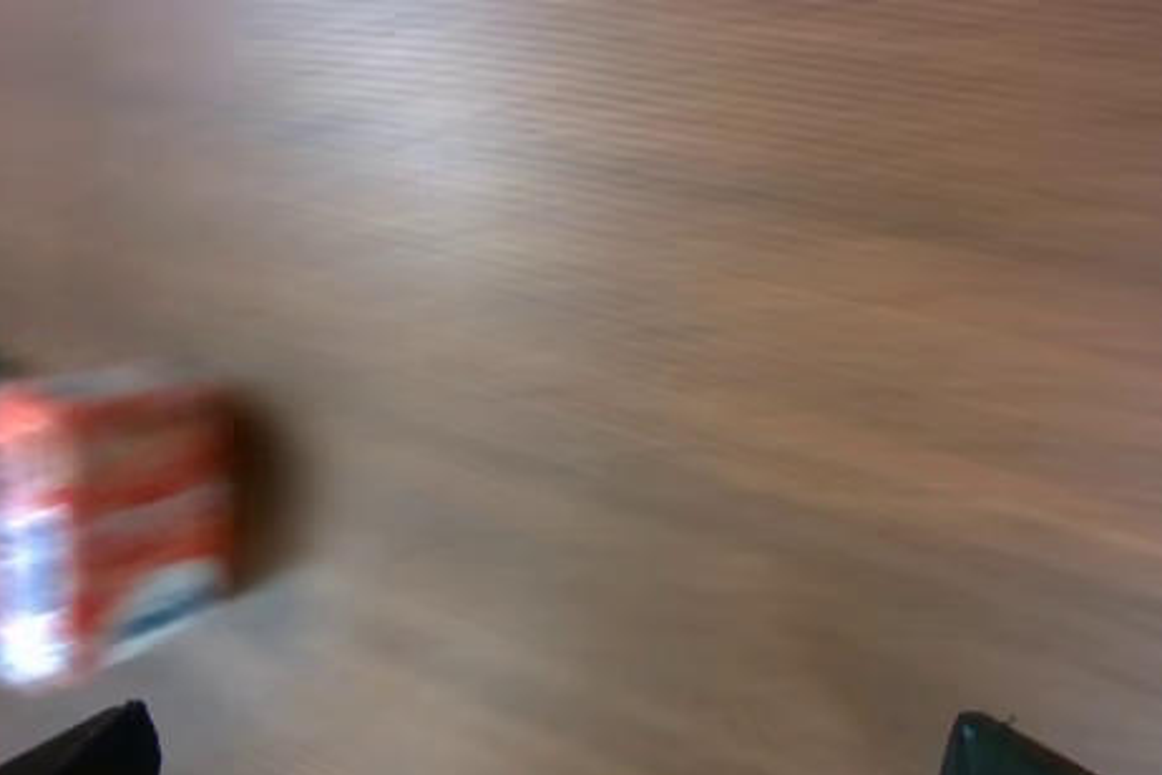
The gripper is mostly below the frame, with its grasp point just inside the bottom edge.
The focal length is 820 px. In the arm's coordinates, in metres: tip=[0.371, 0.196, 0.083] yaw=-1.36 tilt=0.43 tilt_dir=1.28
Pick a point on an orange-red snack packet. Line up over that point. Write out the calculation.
Orange-red snack packet: at (94, 491)
Spot straight below the gripper: (707, 521)
Offset right in the picture ≈ -0.134 m
Offset up in the picture ≈ 0.003 m
Picture right, in the arm's axes = (cos(yaw), sin(yaw)) = (cos(-1.36), sin(-1.36)) = (0.209, -0.978)
Picture up, in the arm's axes = (-sin(yaw), cos(yaw)) = (0.978, 0.209)
Move = offset right × picture right + offset up × picture up = -0.134 × (0.209, -0.978) + 0.003 × (0.978, 0.209) = (-0.025, 0.132) m
New position = tip + move = (0.371, 0.196) + (-0.025, 0.132) = (0.346, 0.328) m
Length of the move = √((-0.025)² + 0.132²) = 0.134 m
Lined up before the move (within 0.02 m)? 0.134 ≥ 0.02, so no
